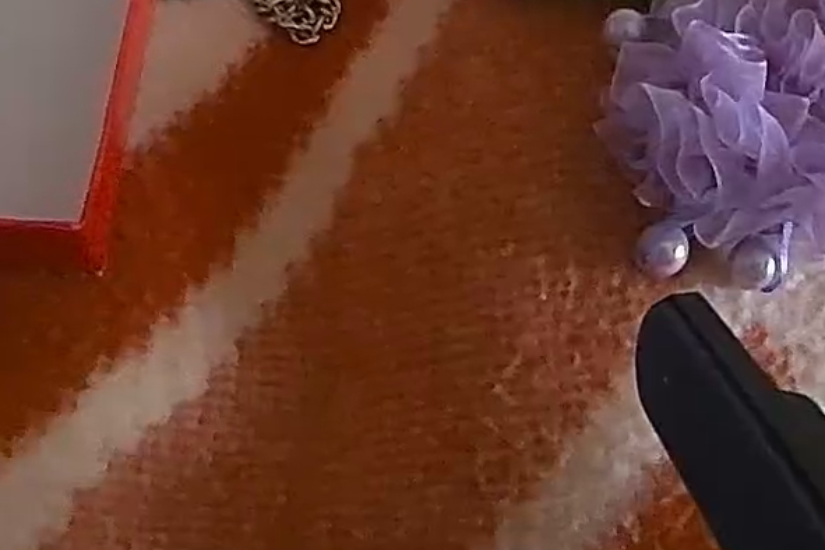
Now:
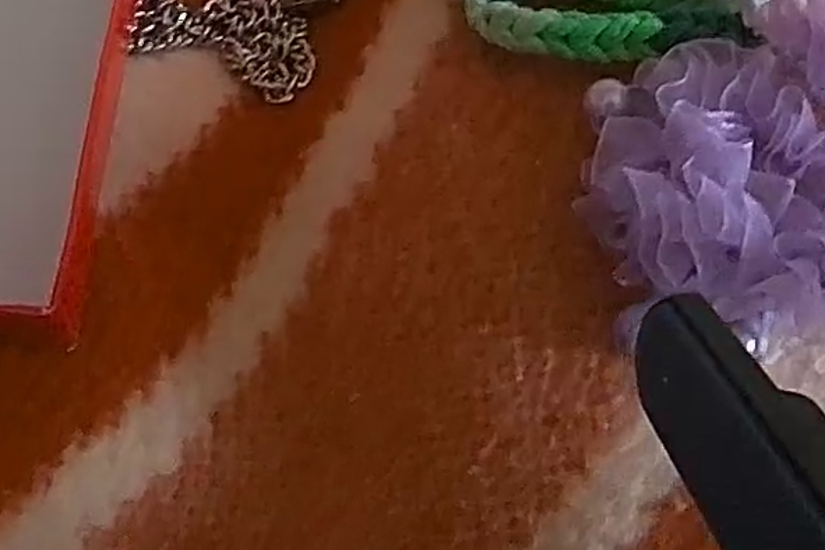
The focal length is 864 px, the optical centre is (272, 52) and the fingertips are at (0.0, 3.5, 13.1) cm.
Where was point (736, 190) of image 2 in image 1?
[752, 104]
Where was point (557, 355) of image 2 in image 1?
[579, 274]
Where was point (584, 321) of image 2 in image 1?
[605, 241]
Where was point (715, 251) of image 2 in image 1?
[733, 163]
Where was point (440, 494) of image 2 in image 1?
[463, 414]
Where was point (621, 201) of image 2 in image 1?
[641, 118]
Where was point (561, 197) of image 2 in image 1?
[581, 122]
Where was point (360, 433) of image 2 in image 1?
[384, 357]
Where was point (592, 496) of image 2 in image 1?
[616, 414]
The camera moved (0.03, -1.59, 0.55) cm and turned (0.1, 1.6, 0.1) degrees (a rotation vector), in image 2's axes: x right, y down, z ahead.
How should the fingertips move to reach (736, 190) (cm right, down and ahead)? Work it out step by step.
In image 1: (752, 104)
Lens distortion: too large to triangulate
Depth by eye ≈ 14.6 cm
Right of the camera ≈ 8.8 cm
Down from the camera ≈ 2.6 cm
Offset = (right, down, depth) − fingertips = (8.8, 2.6, 14.6) − (0.0, 3.5, 13.1) = (8.8, -0.9, 1.5) cm
Between the fingers? no
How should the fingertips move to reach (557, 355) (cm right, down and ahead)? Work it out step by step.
In image 1: (579, 274)
Lens distortion: too large to triangulate
Depth by eye ≈ 16.3 cm
Right of the camera ≈ 5.9 cm
Down from the camera ≈ 6.2 cm
Offset = (right, down, depth) − fingertips = (5.9, 6.2, 16.3) − (0.0, 3.5, 13.1) = (5.9, 2.7, 3.2) cm
Between the fingers? no
